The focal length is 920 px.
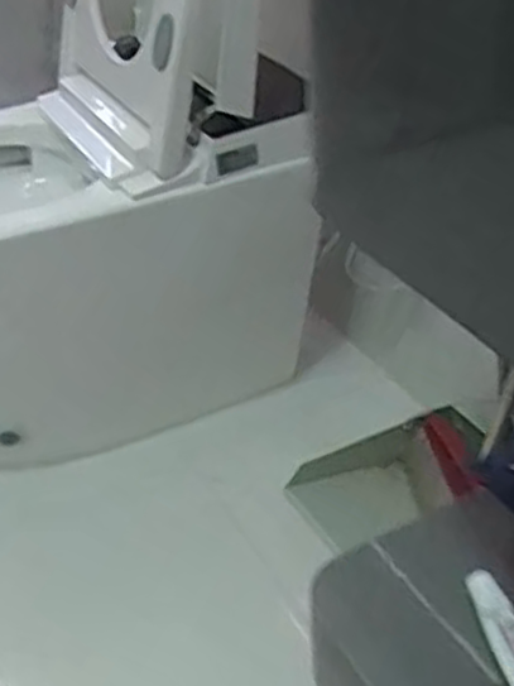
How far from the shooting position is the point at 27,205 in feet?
4.13

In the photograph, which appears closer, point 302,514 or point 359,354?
point 302,514

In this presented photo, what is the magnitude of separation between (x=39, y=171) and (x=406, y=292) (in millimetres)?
543

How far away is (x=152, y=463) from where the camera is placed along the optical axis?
124.3 cm

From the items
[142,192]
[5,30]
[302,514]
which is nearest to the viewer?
[142,192]

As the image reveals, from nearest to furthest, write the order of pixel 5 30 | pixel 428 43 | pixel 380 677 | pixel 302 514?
1. pixel 428 43
2. pixel 380 677
3. pixel 302 514
4. pixel 5 30

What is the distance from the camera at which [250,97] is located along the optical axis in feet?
3.45

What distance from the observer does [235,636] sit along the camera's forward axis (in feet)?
3.85

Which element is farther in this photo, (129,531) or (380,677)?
(129,531)

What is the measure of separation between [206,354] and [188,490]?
0.608ft

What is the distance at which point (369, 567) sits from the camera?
0.60 m

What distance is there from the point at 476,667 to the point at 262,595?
635 millimetres

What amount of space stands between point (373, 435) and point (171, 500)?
0.28 m

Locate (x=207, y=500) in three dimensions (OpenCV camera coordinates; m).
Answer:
(-0.065, 0.205, 1.218)

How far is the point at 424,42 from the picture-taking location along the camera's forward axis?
0.33 meters

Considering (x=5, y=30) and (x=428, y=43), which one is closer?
(x=428, y=43)

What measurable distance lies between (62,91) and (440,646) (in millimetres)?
950

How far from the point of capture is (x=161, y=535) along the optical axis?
48.52 inches

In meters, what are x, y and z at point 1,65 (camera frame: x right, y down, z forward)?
(-0.562, -0.612, 2.001)

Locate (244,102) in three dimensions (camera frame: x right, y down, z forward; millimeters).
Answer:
(-15, -278, 1057)

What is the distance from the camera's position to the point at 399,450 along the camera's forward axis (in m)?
1.23

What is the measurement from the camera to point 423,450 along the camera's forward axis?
47.57 inches

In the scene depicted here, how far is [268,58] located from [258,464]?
54.0 cm
